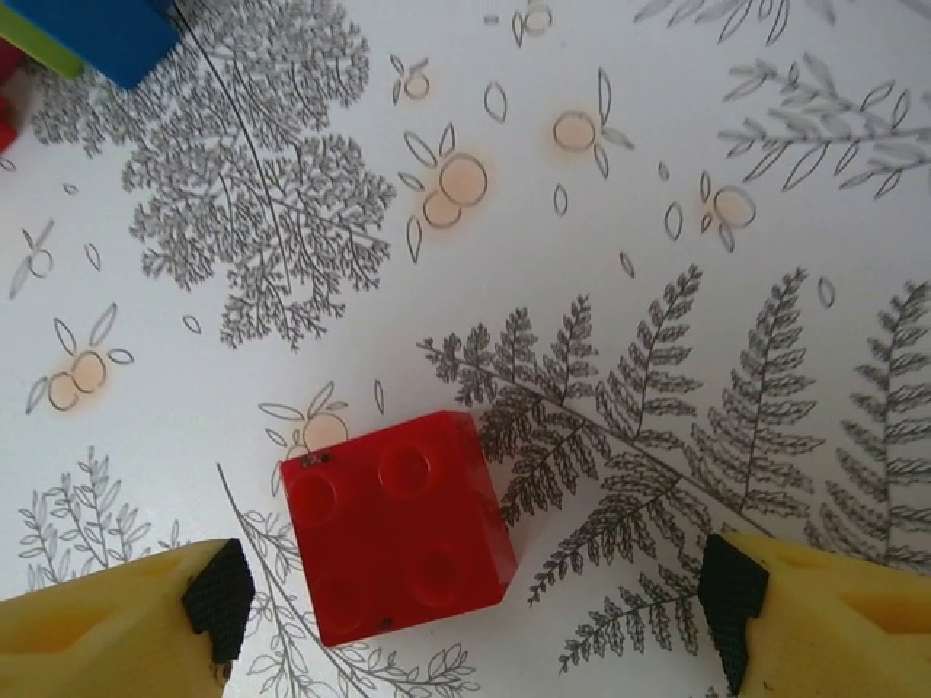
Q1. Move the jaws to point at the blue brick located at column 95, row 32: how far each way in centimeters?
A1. left: 8.2 cm; up: 8.2 cm

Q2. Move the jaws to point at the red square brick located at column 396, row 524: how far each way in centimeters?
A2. left: 1.3 cm; up: 0.9 cm

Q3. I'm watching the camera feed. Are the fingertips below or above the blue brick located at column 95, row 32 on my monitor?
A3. below

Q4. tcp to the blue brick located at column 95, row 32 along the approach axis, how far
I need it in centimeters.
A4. ~7.0 cm

